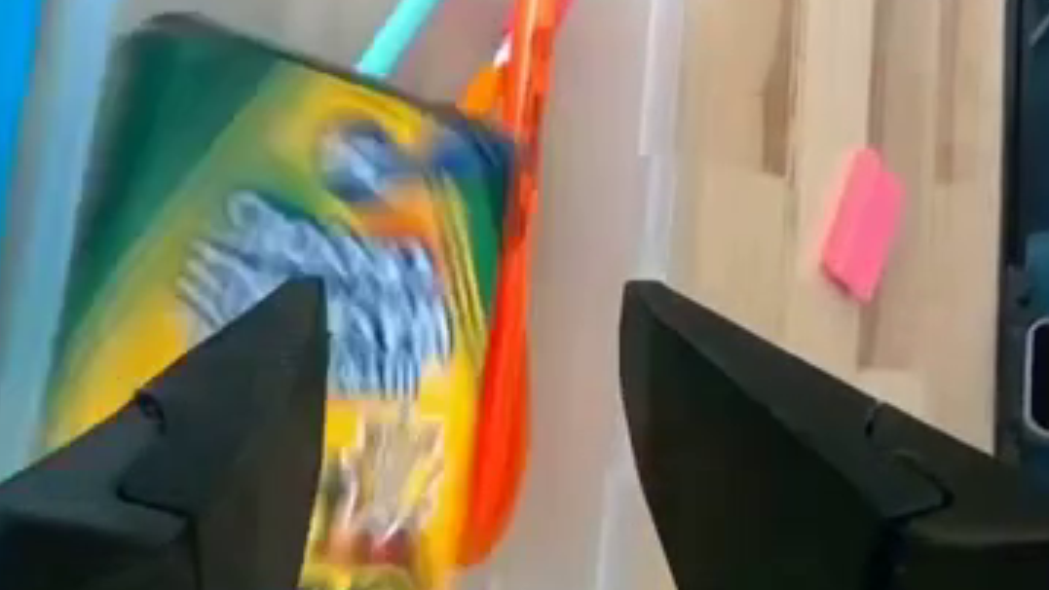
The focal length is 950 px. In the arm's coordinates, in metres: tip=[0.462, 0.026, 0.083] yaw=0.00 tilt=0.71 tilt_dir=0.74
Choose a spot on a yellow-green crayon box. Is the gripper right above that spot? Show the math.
Yellow-green crayon box: at (276, 170)
Where the gripper would land: (214, 302)
Offset right in the picture ≈ -0.006 m (as if seen from straight overhead; perspective puts the point's pixel right of the landing spot)
Offset up in the picture ≈ 0.022 m
Picture right, in the arm's axes = (cos(yaw), sin(yaw)) = (cos(0.00), sin(0.00)) = (1.000, 0.000)
Picture up, in the arm's axes = (-sin(yaw), cos(yaw)) = (0.000, 1.000)
Move = offset right × picture right + offset up × picture up = -0.006 × (1.000, 0.000) + 0.022 × (0.000, 1.000) = (-0.006, 0.022) m
Goal = tip + move = (0.462, 0.026) + (-0.006, 0.022) = (0.456, 0.048) m
Length of the move = √((-0.006)² + 0.022²) = 0.023 m
Lined up (within 0.02 m)? 0.023 ≥ 0.02, so no
